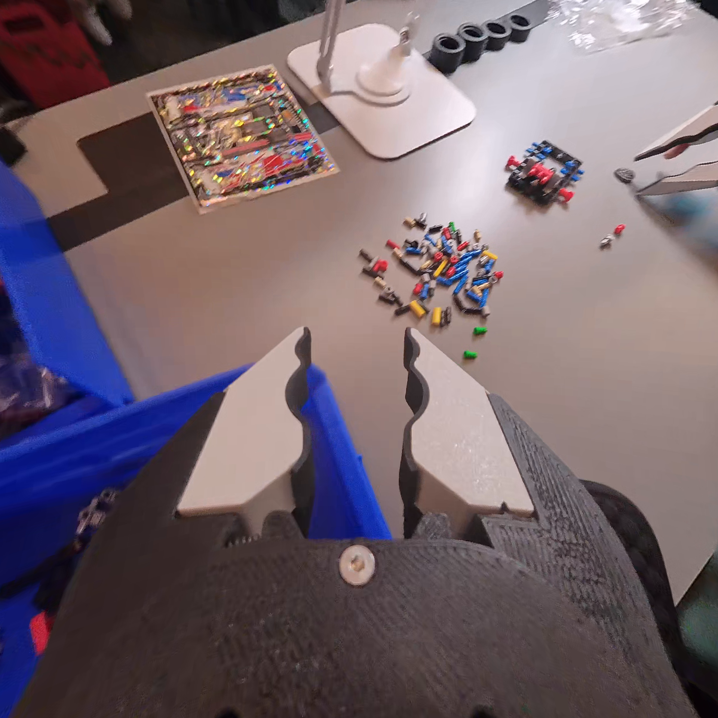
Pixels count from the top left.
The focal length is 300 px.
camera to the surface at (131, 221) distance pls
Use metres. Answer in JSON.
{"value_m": 0.307}
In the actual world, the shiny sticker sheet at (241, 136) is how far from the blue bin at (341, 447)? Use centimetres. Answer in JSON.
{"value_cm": 37.6}
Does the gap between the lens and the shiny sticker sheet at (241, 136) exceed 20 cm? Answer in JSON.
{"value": true}
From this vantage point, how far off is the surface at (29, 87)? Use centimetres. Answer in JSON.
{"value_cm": 114.2}
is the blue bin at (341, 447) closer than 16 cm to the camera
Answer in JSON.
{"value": false}
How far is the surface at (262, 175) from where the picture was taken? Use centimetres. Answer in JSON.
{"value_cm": 33.8}
